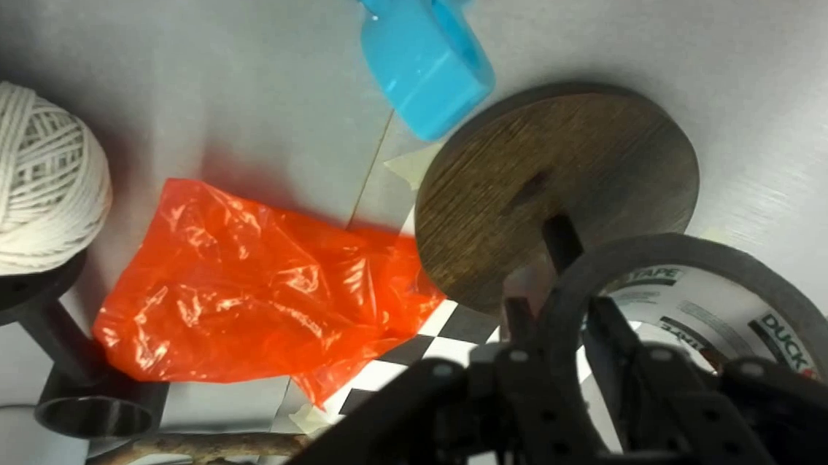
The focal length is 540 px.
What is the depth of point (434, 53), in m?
0.14
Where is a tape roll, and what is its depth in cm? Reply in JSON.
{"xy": [686, 285], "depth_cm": 18.9}
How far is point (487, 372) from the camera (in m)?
0.13
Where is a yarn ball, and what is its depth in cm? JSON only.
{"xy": [48, 165], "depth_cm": 20.8}
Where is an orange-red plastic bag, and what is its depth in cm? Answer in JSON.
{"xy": [262, 294], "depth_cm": 31.4}
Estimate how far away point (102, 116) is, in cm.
24.6
